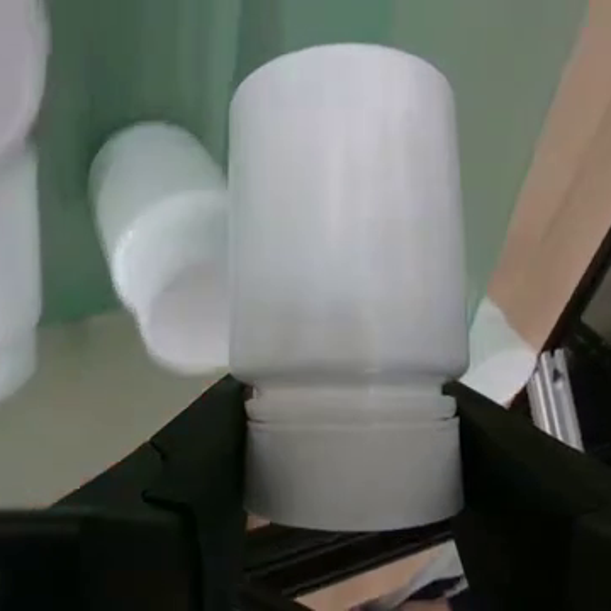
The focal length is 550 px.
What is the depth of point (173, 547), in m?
0.06
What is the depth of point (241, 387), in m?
0.10
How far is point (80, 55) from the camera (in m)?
0.15
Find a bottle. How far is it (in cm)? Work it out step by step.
Position in the image: (348, 345)
Opposite edges: (346, 44), (351, 530)
Size in pixels = sqrt((351 - 346)^2 + (530 - 44)^2) = 486 px
True size: about 7.7 cm
Distance from the camera = focal length * true size / size in pixels = 550 * 7.7 / 486 = 8.7 cm
